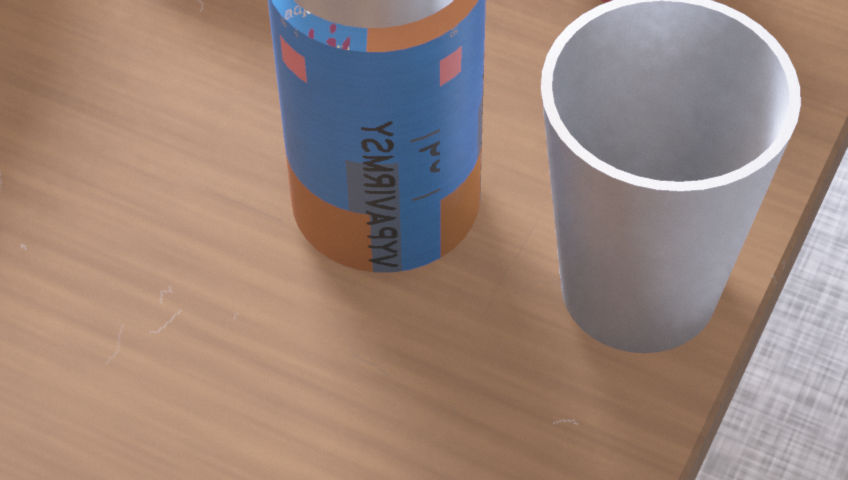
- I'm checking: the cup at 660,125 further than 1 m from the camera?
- Nope.
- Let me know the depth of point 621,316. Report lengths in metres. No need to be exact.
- 0.55 m.
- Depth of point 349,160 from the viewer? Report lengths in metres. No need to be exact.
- 0.54 m.
